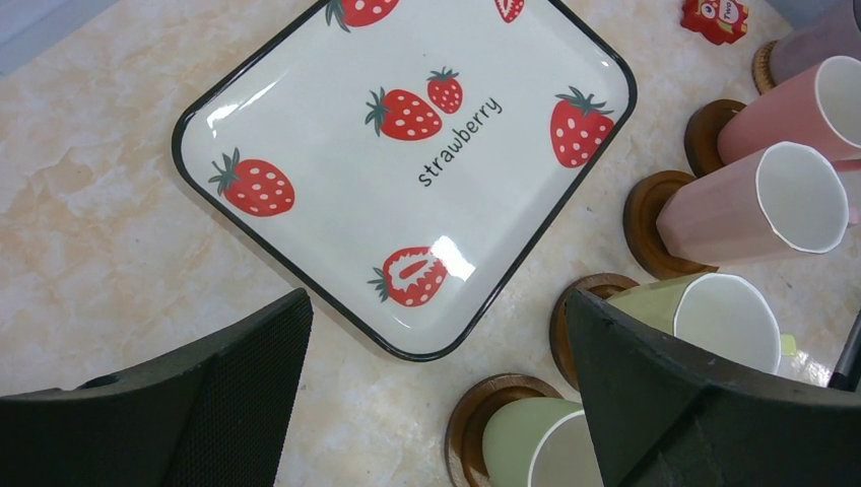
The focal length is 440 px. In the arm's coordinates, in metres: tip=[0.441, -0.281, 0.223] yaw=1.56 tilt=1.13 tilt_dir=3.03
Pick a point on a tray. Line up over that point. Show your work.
Tray: at (396, 166)
Going straight down, the gripper lands at: (384, 331)
Offset right in the picture ≈ 0.005 m
Offset up in the picture ≈ 0.133 m
Picture right, in the arm's axes = (cos(yaw), sin(yaw)) = (cos(1.56), sin(1.56)) = (0.011, 1.000)
Picture up, in the arm's axes = (-sin(yaw), cos(yaw)) = (-1.000, 0.011)
Move = offset right · picture right + offset up · picture up = 0.005 · (0.011, 1.000) + 0.133 · (-1.000, 0.011) = (-0.133, 0.006) m
New position = tip + move = (0.441, -0.281) + (-0.133, 0.006) = (0.308, -0.275) m
Length of the move = √((-0.133)² + 0.006²) = 0.133 m
Already lined up (within 0.02 m)? 0.133 ≥ 0.02, so no
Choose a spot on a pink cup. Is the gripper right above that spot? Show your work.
Pink cup: at (760, 212)
Going straight down, the gripper lands at: (384, 331)
Offset right in the picture ≈ 0.240 m
Offset up in the picture ≈ 0.075 m
Picture right, in the arm's axes = (cos(yaw), sin(yaw)) = (cos(1.56), sin(1.56)) = (0.011, 1.000)
Picture up, in the arm's axes = (-sin(yaw), cos(yaw)) = (-1.000, 0.011)
Move = offset right · picture right + offset up · picture up = 0.240 · (0.011, 1.000) + 0.075 · (-1.000, 0.011) = (-0.072, 0.241) m
New position = tip + move = (0.441, -0.281) + (-0.072, 0.241) = (0.369, -0.040) m
Length of the move = √((-0.072)² + 0.241²) = 0.252 m
Lined up (within 0.02 m)? 0.252 ≥ 0.02, so no
